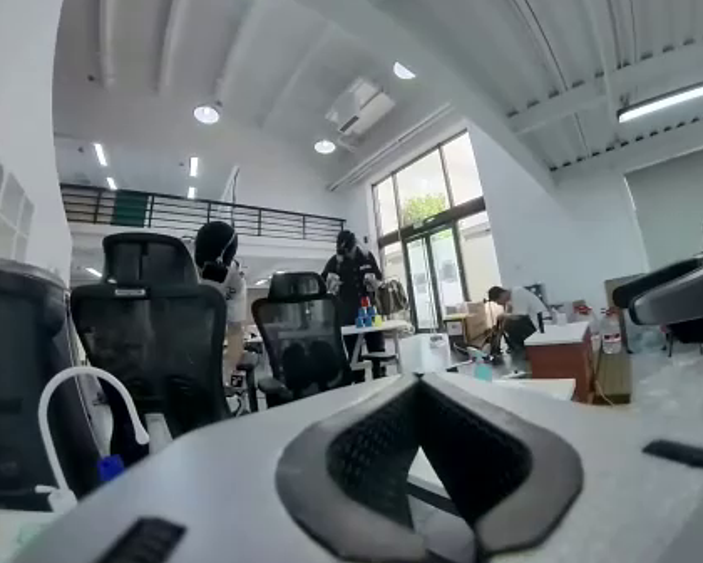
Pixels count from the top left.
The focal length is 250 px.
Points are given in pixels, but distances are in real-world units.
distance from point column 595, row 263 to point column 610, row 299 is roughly 0.60 meters
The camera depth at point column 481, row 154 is 4.12 meters.
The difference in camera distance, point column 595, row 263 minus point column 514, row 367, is 0.39 meters.
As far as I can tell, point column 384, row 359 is 1.30 meters from the camera.
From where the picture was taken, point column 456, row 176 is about 4.97 meters away.
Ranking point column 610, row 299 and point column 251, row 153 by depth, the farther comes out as point column 251, row 153.
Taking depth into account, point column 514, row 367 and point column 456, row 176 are 4.28 meters apart.
